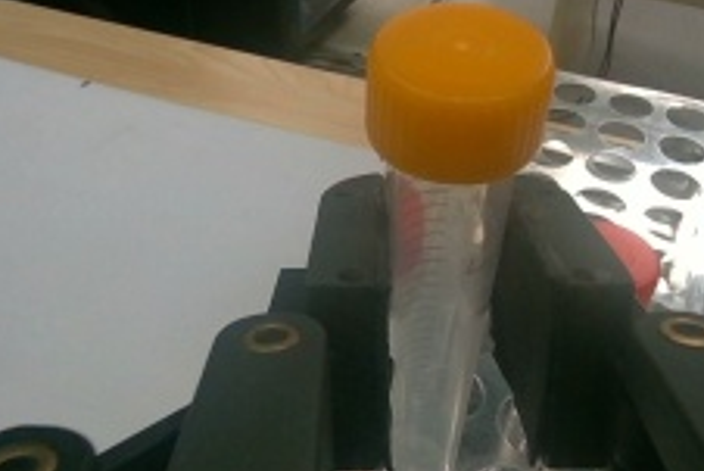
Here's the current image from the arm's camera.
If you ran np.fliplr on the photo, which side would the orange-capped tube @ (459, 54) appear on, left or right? left
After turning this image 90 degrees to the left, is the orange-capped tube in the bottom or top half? top
